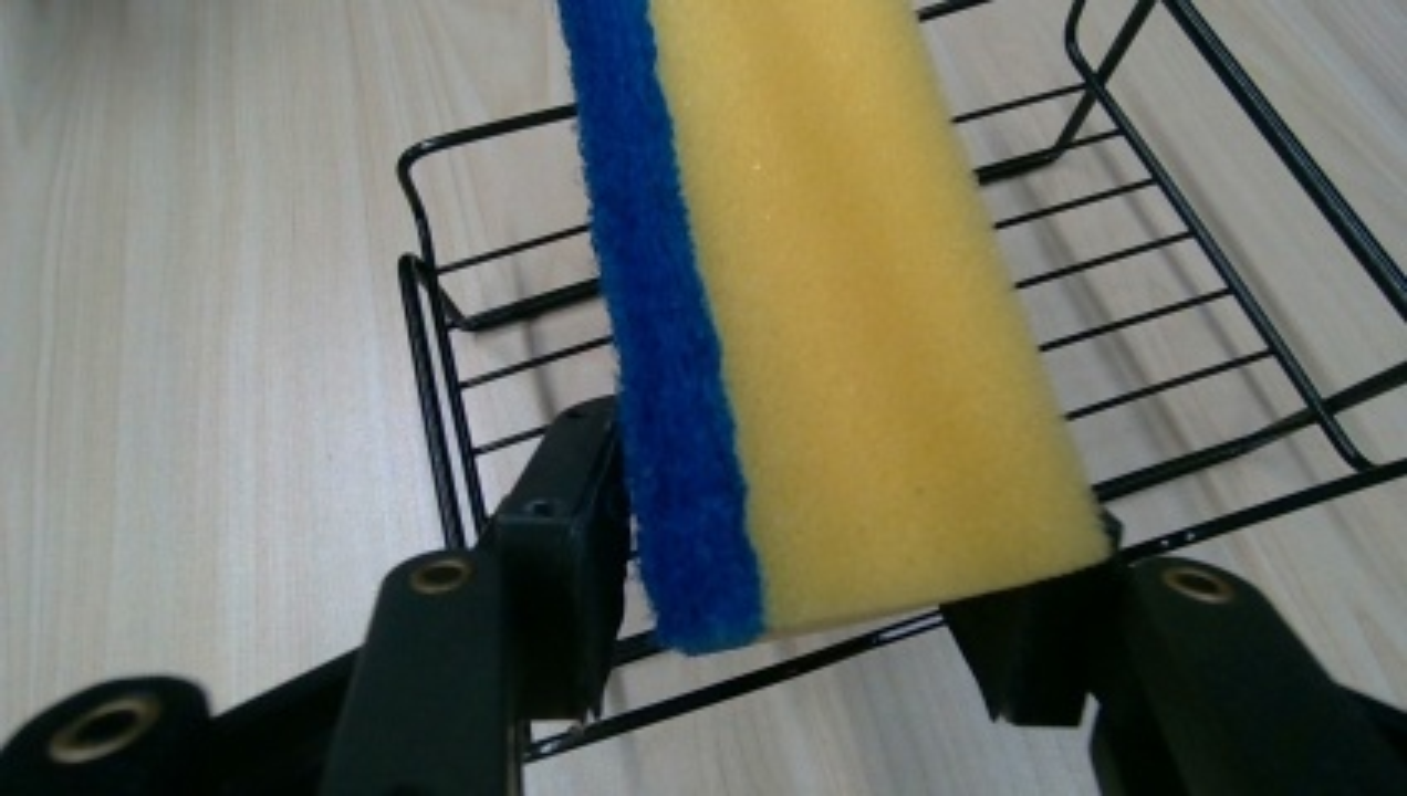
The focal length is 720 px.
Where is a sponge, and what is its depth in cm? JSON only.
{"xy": [857, 485], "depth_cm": 5.4}
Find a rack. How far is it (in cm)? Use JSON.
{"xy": [506, 323], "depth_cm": 22.2}
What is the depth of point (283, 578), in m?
0.20
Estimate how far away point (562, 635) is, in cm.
7.5
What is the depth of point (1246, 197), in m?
0.22
